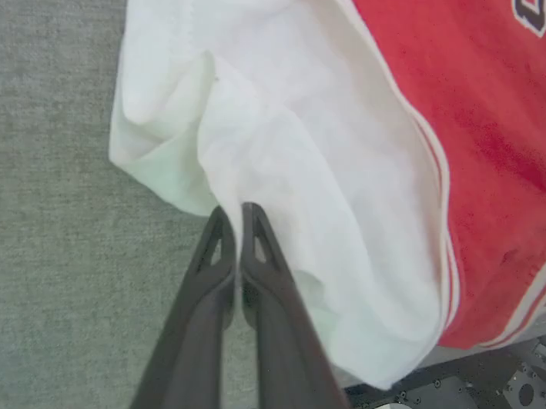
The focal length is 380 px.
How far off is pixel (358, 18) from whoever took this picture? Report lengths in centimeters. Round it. 12
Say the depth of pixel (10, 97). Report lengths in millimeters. 94
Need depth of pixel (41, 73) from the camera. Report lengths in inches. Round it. 4
